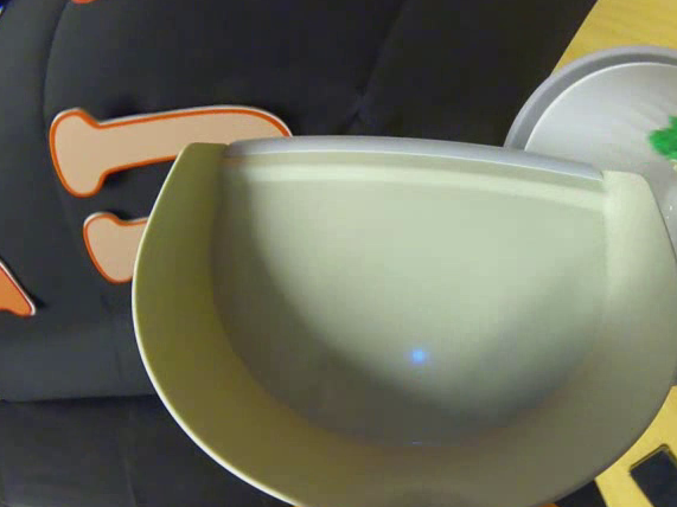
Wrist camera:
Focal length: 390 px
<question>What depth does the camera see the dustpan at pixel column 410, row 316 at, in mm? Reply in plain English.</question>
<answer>The dustpan at pixel column 410, row 316 sits about 134 mm away.</answer>
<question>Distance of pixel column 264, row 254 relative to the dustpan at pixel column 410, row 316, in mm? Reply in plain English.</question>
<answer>63 mm or so.</answer>
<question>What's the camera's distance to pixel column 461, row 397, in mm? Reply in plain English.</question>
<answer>Roughly 122 mm.</answer>
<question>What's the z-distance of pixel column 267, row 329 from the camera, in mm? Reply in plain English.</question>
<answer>It's 142 mm away.</answer>
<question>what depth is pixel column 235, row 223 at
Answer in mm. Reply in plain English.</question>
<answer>About 151 mm from the camera.</answer>
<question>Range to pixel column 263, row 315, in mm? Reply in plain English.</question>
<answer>Approximately 144 mm.</answer>
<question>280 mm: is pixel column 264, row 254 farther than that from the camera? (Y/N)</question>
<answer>N</answer>
